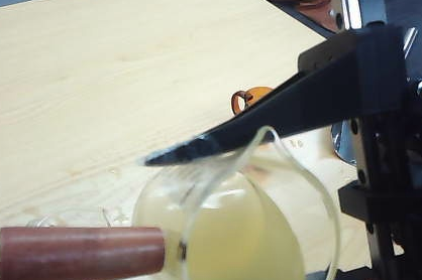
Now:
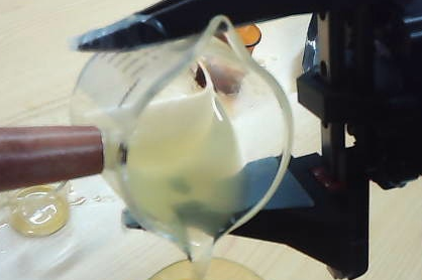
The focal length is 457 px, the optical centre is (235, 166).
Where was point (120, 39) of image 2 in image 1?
[180, 154]
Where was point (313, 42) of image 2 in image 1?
hidden
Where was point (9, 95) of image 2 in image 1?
[54, 160]
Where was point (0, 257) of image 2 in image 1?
out of view
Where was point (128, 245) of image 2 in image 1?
out of view
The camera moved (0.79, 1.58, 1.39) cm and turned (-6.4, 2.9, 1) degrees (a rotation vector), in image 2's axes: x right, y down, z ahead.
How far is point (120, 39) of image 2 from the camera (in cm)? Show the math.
In image 1: (180, 154)
Lens distortion: small
With the camera's turn undone = (180, 154) rotated by (6.4, -2.9, -1) degrees = (155, 103)
Parallax in y = 103 − 39 = 64 px
Pixels from centre = 103 − 166 = -63 px
Depth = (focal length × move down − pixels from centre × move ahead) / parallax = (457 × 1.58 − (-63) × 1.39) / 64 = (722.06 − (-87.57)) / 64 = 809.63 / 64 = 12.7 cm
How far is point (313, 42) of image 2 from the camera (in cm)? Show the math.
In image 1: hidden, so can't triangulate
Depth ≈ 59.1 cm
